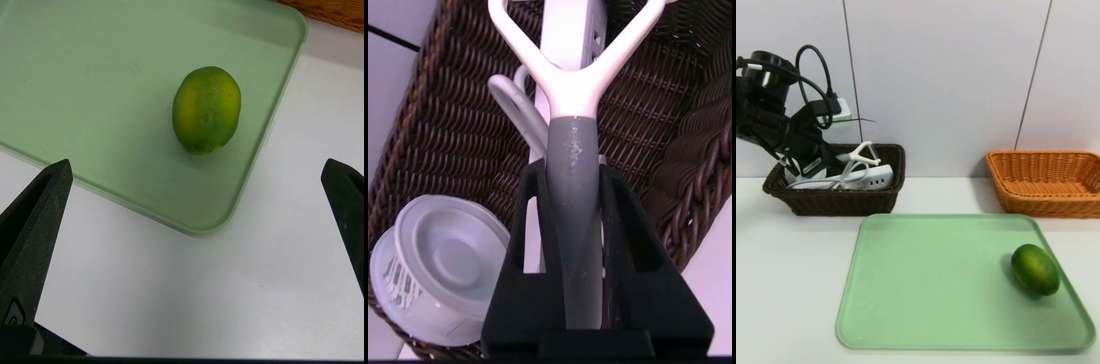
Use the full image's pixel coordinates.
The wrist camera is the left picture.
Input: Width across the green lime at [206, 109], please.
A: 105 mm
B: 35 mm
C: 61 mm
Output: C: 61 mm
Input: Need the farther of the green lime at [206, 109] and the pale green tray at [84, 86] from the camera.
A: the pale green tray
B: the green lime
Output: A: the pale green tray
